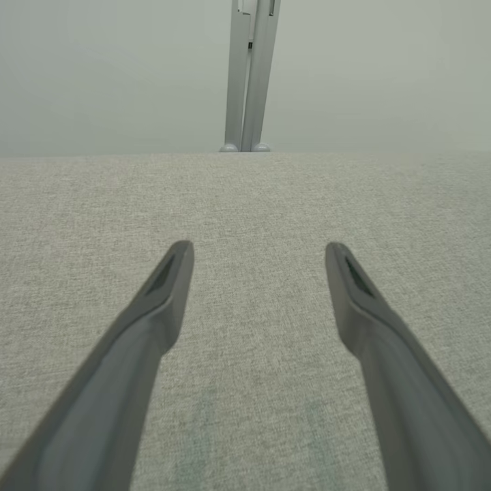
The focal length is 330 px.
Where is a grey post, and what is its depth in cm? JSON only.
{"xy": [248, 69], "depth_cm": 59.2}
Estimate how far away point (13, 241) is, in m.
0.213
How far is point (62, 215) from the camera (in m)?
0.239
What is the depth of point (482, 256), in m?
0.250
